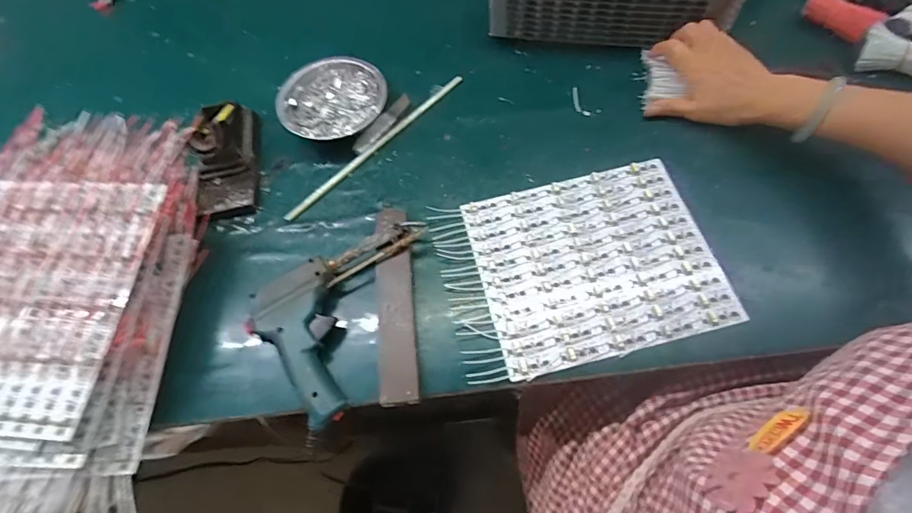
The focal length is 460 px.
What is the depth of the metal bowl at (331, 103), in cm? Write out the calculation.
Endpoints: (275, 98), (387, 98)
Physical size ≈ 13.5 cm
Size in the image = 387 − 275 = 112 px
Depth = focal length × physical size / size in the image = 460 × 13.5 / 112 = 55.4 cm
